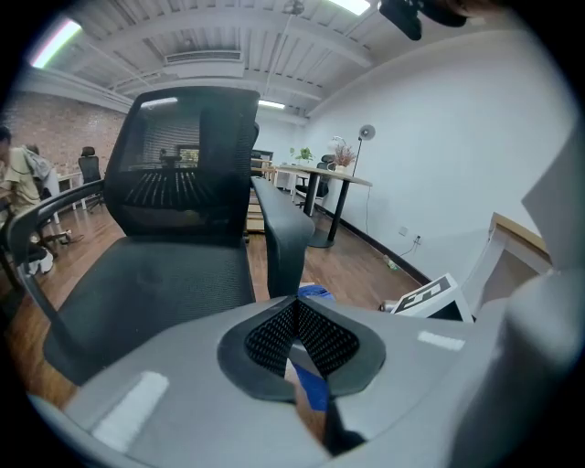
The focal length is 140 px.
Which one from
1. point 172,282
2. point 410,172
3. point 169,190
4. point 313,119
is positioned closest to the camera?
point 172,282

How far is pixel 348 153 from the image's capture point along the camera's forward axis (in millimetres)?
1073

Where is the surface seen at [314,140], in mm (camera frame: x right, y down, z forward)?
(586, -2369, 3257)

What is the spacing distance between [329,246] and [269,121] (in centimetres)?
471.9

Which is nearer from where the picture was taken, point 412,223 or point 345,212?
point 412,223

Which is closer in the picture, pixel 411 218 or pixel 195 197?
pixel 195 197

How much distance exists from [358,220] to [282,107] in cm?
332.6

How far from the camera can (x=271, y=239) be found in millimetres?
117

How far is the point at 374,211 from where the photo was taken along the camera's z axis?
1677 mm

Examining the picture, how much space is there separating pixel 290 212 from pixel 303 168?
0.993 metres

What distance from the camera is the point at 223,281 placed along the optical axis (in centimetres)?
27.5

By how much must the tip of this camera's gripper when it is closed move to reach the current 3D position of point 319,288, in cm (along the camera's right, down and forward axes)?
(2.8, 2.5, 6.4)

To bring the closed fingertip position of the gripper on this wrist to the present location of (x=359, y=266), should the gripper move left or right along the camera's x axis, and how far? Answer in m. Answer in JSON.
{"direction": "right", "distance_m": 0.628}

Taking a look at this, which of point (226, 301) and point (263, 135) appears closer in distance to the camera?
point (226, 301)

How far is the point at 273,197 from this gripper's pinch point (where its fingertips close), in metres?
0.125

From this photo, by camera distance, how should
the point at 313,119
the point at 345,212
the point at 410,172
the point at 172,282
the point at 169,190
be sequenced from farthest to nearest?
1. the point at 313,119
2. the point at 345,212
3. the point at 410,172
4. the point at 169,190
5. the point at 172,282

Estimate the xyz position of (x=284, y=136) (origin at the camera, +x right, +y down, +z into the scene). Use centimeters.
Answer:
(-27.8, -325.8, 429.0)

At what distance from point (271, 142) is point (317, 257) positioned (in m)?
4.593

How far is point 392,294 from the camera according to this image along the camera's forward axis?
890 mm

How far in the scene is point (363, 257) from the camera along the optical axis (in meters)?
1.383

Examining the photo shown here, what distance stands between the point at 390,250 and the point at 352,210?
90.6 centimetres

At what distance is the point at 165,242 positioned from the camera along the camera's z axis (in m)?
0.335

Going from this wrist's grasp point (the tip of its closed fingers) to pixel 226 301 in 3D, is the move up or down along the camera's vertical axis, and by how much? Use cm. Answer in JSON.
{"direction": "down", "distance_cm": 8.6}

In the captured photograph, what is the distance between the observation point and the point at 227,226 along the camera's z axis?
1.360 feet

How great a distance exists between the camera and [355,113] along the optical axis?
183.3 cm

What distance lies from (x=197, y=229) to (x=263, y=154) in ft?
16.192

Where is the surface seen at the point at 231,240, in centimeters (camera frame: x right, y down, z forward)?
(-19.7, 3.6, 42.4)
